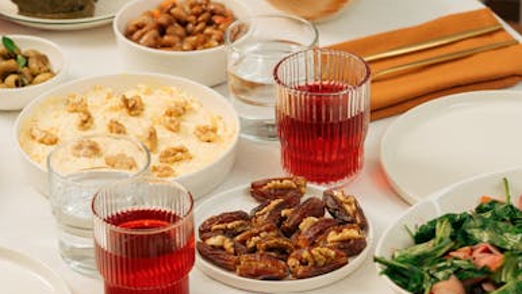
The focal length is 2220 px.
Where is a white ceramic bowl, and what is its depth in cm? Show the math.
Location: (129, 83)
Edges: (20, 113), (237, 134)
Span in pixels = sqrt((237 - 20)^2 + (134 - 113)^2) = 218 px
Real span: about 16.9 cm
Distance = focal length * real span / span in pixels = 2220 * 16.9 / 218 = 172.1 cm
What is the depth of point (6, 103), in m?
1.813
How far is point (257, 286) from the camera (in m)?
1.574
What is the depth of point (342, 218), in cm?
162.0
